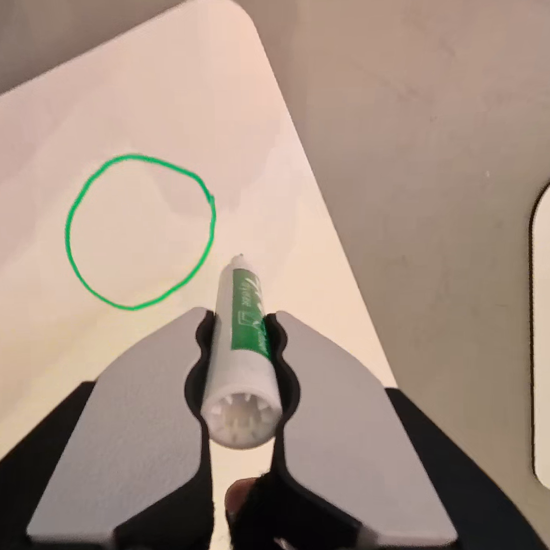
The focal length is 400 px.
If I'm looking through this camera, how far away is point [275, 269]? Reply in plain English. About 22.3 centimetres from the camera.
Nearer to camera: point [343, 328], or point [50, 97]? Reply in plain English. Point [50, 97] is the nearer one.
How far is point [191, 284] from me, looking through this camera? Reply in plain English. Close to 21.2 centimetres.
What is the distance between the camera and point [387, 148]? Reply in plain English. Point [387, 148] sits about 23.2 centimetres away.
